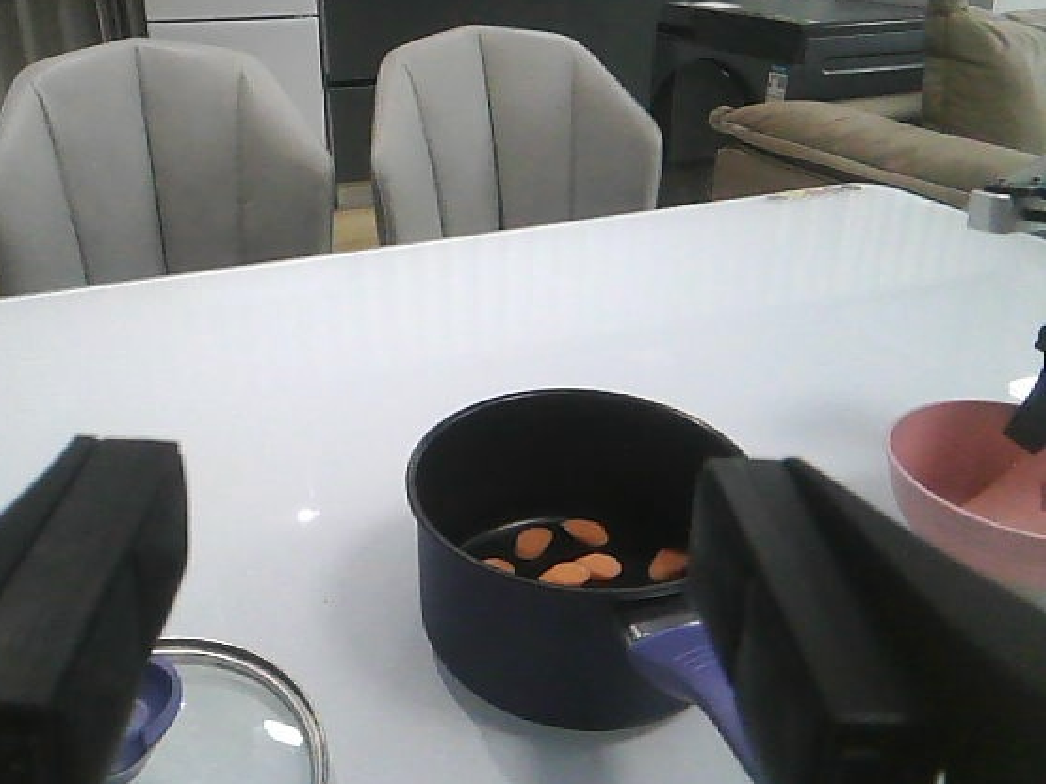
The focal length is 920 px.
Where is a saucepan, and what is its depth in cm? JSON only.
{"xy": [587, 468], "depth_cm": 53.3}
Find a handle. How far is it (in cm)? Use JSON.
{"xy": [675, 656], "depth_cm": 34.3}
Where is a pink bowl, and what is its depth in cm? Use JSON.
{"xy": [947, 449], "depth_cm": 55.7}
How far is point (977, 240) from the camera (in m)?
0.993
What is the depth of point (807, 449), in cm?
62.5
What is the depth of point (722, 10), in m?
2.293
